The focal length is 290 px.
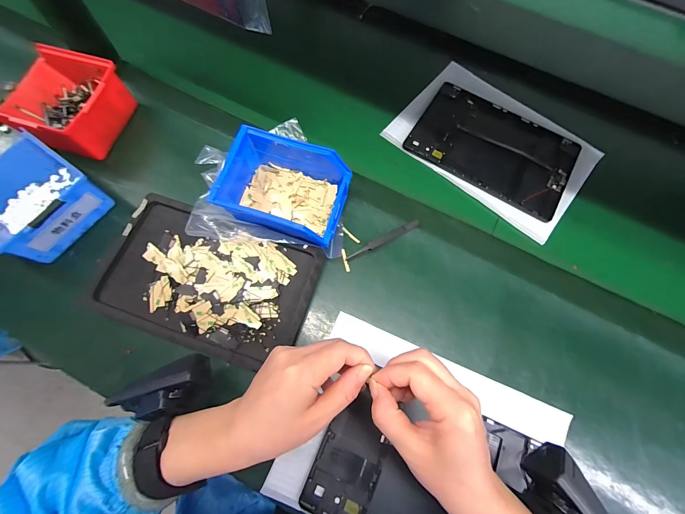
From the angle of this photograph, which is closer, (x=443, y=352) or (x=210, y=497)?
(x=443, y=352)

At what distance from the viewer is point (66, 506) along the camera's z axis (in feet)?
0.688

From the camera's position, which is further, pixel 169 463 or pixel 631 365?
pixel 631 365

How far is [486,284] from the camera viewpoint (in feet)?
1.222

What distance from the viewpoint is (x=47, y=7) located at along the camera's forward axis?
0.387 meters

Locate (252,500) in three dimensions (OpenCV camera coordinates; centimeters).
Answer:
(-12.0, 32.4, 38.8)

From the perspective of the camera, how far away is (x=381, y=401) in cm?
21.9

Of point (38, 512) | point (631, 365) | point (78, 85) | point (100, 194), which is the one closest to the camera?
point (38, 512)

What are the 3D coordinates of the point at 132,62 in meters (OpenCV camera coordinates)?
(-0.363, -0.335, 0.503)

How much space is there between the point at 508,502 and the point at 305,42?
1.057 m

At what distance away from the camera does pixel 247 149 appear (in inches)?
14.58

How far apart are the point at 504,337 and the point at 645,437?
177 millimetres

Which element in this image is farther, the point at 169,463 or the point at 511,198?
the point at 511,198

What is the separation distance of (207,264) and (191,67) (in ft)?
1.591

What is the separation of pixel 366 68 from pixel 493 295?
83.1 centimetres

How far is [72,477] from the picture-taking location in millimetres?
218

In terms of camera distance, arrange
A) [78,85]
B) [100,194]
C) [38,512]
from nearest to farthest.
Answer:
[38,512] → [100,194] → [78,85]

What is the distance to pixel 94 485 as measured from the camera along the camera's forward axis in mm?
216

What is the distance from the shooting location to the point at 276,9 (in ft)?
2.536

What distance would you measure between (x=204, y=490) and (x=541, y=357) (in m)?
0.480

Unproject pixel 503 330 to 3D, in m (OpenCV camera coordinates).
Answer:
(0.200, 0.092, 0.362)

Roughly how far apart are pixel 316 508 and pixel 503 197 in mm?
452

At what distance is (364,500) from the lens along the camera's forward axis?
30.0cm
